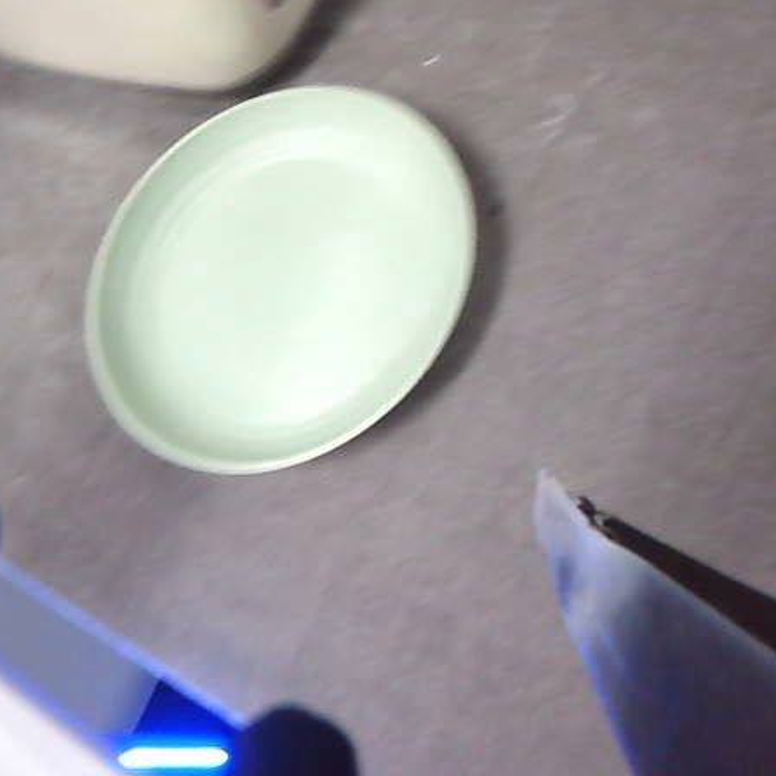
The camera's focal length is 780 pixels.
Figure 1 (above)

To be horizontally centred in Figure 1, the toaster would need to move right.
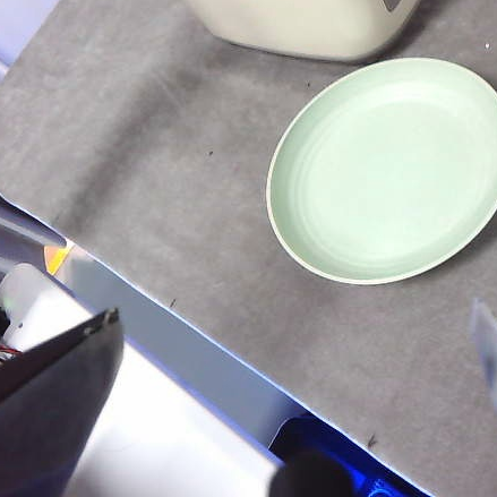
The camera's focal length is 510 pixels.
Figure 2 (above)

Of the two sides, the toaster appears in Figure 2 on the right.
